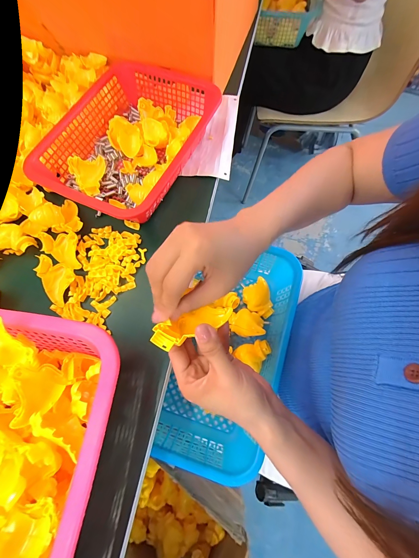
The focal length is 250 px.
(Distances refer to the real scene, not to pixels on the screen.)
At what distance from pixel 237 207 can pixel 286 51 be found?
0.663m

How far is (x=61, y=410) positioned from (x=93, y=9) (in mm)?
582

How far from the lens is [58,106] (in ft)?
1.441

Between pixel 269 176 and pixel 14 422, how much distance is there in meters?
1.445

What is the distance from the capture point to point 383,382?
17.7cm

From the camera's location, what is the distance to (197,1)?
1.143 feet

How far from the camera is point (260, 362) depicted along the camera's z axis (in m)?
0.406

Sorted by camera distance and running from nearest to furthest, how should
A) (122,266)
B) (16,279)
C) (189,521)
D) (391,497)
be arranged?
(391,497) < (122,266) < (16,279) < (189,521)

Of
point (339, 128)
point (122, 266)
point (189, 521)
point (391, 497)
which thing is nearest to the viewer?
point (391, 497)

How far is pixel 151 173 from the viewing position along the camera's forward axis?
0.412 m

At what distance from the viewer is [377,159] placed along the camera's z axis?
29.0 cm

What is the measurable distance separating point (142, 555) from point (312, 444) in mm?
801

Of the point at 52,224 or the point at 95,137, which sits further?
the point at 95,137

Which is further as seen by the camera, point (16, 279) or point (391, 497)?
point (16, 279)

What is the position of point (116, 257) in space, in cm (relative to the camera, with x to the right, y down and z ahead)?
(-14.0, -3.3, 37.2)

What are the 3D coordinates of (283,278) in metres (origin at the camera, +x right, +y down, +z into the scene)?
(0.138, -0.002, 0.462)

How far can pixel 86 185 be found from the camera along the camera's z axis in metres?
0.408

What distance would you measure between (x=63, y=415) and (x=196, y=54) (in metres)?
0.583

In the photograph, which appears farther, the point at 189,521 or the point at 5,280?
the point at 189,521

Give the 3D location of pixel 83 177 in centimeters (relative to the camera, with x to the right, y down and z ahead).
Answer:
(-21.1, -17.2, 41.5)

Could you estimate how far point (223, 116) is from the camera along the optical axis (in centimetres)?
48.0

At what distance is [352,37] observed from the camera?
2.330ft

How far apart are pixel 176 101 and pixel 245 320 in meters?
0.417
